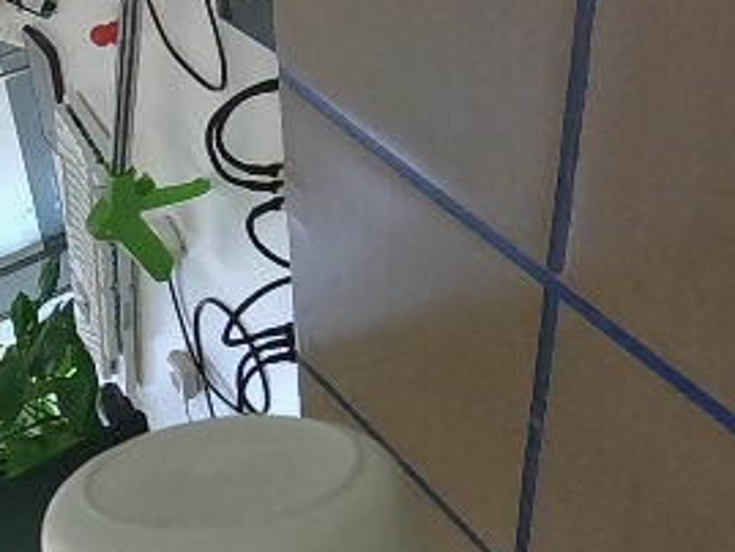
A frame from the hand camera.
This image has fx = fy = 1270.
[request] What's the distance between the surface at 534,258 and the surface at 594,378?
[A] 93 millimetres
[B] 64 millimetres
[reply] B
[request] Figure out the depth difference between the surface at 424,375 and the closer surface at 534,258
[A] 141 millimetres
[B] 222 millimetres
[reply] A
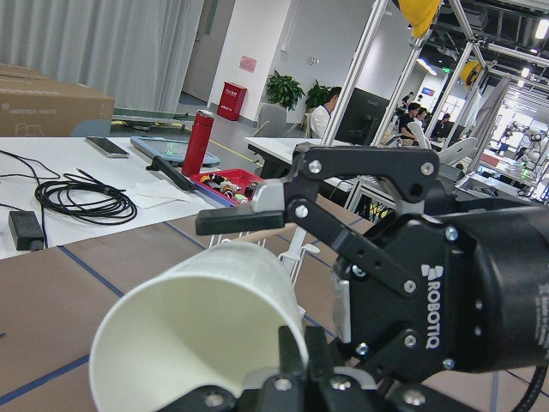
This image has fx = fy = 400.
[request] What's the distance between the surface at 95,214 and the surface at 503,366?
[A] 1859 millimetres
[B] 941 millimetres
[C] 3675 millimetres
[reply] B
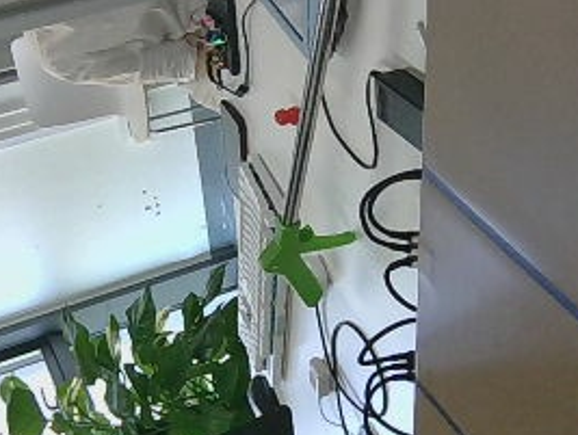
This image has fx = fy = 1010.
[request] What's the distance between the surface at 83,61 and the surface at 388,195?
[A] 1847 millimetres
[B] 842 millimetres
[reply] B
